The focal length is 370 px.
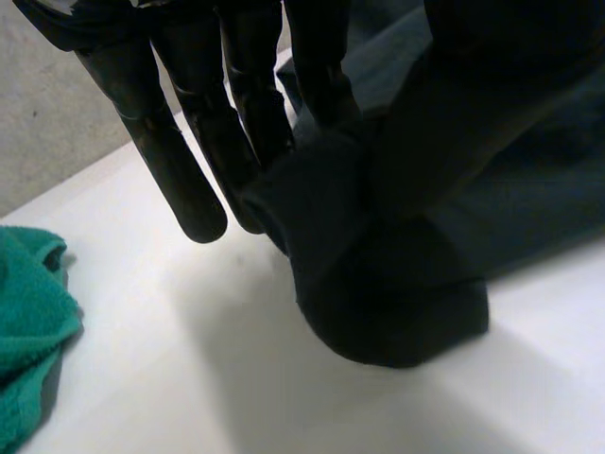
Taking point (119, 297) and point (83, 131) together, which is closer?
point (119, 297)

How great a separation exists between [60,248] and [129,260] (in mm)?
61

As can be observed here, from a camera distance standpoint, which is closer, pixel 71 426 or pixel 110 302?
pixel 71 426

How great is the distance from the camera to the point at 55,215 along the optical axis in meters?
0.425

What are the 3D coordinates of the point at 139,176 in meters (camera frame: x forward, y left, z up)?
(0.405, 0.180, 0.059)

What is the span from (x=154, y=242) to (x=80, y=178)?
0.384 metres

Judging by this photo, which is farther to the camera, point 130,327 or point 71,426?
point 130,327

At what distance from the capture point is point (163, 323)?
19.7cm

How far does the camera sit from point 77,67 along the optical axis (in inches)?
22.02

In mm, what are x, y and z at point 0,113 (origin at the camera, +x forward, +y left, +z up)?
(526, 433, 166)

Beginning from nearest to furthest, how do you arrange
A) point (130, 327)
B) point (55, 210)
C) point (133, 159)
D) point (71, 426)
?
point (71, 426) < point (130, 327) < point (55, 210) < point (133, 159)

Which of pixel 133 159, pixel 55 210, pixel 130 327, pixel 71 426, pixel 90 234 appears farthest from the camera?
pixel 133 159

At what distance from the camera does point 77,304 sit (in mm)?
224

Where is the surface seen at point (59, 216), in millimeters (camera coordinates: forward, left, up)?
(419, 278, 16)

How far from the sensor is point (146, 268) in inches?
9.73

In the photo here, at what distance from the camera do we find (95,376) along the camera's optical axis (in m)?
0.183

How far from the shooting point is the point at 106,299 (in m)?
0.234

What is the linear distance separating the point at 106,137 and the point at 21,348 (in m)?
0.508

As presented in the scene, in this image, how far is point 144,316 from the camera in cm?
20.7

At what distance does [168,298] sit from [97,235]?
0.156 metres

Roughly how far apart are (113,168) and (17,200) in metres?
0.181

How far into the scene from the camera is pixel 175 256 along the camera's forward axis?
0.244m

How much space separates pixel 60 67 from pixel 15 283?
47.2cm
